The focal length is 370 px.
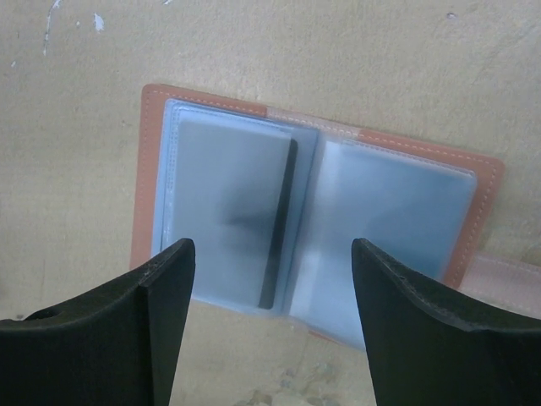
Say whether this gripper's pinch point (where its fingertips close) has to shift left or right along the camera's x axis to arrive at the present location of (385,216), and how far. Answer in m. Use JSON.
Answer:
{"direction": "right", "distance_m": 0.049}

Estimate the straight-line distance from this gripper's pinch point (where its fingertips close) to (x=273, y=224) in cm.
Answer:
2.0

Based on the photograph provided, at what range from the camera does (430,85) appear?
0.490 feet

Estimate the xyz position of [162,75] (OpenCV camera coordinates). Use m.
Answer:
(-0.050, -0.059, 0.172)

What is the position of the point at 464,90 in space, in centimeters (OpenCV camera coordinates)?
(7.9, -4.5, 14.7)

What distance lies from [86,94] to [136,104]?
27mm

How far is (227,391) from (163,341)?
131 millimetres

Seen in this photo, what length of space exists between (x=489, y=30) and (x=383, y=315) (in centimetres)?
11.7

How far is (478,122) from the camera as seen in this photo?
0.490ft

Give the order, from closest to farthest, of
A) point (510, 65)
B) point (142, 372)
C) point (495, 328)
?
point (495, 328) → point (142, 372) → point (510, 65)

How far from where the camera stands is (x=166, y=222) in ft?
0.603

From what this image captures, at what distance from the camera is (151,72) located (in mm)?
172

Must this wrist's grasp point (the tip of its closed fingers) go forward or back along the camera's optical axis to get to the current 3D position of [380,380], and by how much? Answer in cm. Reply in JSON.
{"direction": "back", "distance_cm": 4.1}

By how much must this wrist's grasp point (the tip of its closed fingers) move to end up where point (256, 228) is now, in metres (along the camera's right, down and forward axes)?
(-0.007, -0.006, 0.021)

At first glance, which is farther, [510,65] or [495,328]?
[510,65]

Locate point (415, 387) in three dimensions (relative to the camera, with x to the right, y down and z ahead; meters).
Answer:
(0.033, 0.042, 0.081)

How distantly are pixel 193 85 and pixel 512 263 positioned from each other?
16.6cm

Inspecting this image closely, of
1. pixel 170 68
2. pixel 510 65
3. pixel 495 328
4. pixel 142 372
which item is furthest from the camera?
pixel 170 68

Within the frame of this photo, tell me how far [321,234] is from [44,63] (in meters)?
0.159

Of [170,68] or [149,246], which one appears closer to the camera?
[170,68]

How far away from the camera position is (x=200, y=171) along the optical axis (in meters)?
0.168

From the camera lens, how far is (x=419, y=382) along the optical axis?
0.079 m

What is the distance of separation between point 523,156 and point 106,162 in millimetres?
194

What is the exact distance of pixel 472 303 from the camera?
0.083 meters

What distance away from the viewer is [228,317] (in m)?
0.201

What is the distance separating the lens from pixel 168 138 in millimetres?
175

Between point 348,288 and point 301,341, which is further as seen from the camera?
point 301,341
